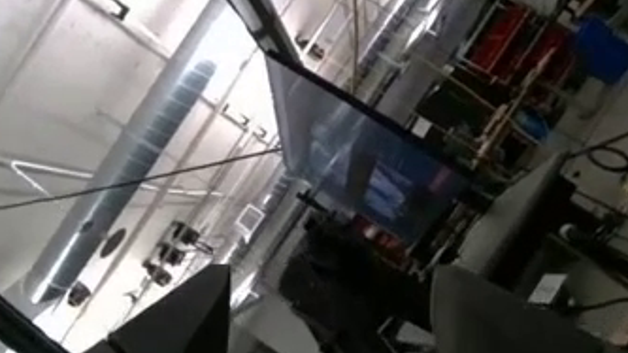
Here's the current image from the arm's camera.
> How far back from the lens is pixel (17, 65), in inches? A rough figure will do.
About 116 inches.
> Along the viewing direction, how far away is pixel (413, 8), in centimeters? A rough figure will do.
About 521 centimeters.
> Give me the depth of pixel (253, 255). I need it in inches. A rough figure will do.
About 201 inches.
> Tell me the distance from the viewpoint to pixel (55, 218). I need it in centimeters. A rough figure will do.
About 393 centimeters.
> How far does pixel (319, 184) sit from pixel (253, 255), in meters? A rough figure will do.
About 3.63 meters.
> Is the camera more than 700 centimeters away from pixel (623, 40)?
No.
